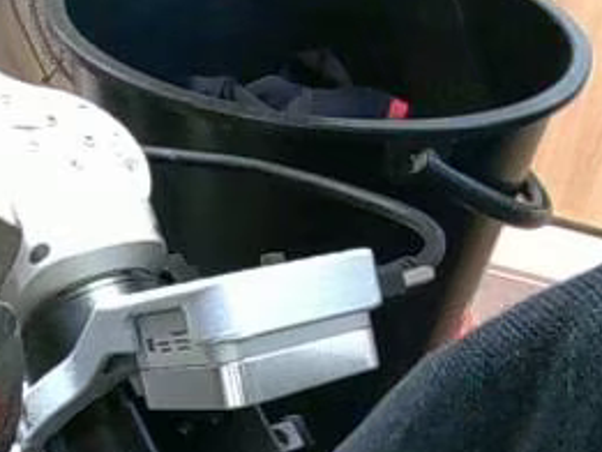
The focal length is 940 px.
Between the point at (473, 450) and the point at (49, 125), the one more in the foreground is the point at (473, 450).
The direct distance between the point at (473, 450) and the point at (49, 125) works out to 0.161 meters.
From the viewpoint of this photo, the point at (513, 353) is 0.109 meters away.
The actual distance between the point at (513, 353) and the point at (453, 448) is close to 0.016 meters.
A straight line from the point at (358, 317) to the point at (337, 261) would be 0.011 meters long.
The point at (358, 317) has a depth from the camera of 0.171 meters.
Relative to the camera, the point at (337, 261) sits at a depth of 0.173 meters.
